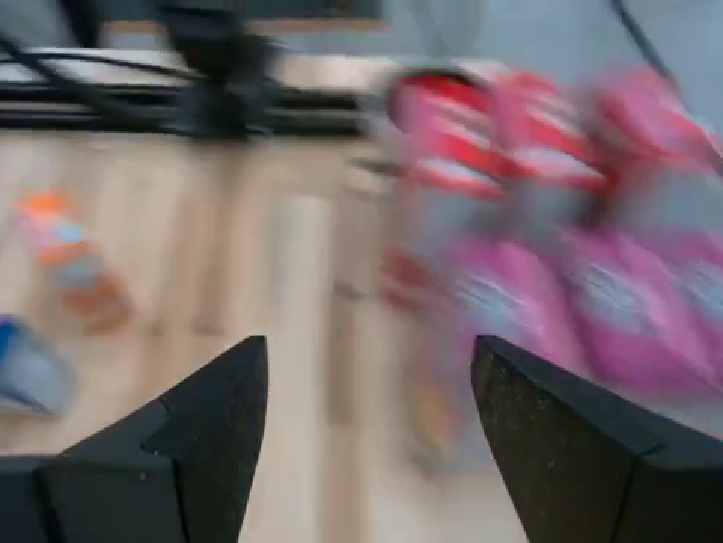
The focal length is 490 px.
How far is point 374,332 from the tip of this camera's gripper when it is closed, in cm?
38.1

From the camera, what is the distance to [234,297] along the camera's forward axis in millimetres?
495

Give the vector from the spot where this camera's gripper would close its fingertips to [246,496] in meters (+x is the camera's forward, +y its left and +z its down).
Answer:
(-0.022, 0.024, 0.022)

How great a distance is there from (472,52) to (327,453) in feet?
7.282

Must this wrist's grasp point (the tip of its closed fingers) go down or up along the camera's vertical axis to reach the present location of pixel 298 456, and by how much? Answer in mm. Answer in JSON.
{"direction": "down", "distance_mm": 140}

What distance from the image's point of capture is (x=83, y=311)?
0.426 meters

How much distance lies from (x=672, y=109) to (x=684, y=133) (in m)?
0.022

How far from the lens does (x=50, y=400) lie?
15.88 inches

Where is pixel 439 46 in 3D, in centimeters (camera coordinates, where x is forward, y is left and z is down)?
(225.1, -35.0, -102.7)

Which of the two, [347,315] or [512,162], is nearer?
[512,162]

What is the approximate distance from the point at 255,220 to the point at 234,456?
1.625 ft

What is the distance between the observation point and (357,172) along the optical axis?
24.03 inches

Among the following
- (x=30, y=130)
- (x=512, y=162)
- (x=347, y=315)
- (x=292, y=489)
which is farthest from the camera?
(x=30, y=130)

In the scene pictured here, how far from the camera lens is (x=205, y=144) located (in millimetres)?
613

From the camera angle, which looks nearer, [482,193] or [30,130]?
[482,193]

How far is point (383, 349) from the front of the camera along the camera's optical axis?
47.8 cm

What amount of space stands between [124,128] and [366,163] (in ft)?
1.039

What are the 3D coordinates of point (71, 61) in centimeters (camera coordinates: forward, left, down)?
(68.0, 42.4, -30.8)

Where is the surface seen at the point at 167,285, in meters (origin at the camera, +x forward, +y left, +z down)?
(0.495, 0.202, 0.015)

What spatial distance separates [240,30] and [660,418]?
1.894 feet

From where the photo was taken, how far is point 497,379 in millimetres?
94

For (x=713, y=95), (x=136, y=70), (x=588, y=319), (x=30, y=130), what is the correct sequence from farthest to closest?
(x=713, y=95), (x=136, y=70), (x=30, y=130), (x=588, y=319)

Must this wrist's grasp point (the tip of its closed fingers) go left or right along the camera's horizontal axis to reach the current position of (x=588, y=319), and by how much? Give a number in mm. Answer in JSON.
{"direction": "right", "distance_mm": 86}

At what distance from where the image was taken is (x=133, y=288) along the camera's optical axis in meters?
0.490

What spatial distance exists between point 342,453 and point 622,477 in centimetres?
38.4

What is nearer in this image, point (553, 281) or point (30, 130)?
point (553, 281)

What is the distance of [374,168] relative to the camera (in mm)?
619
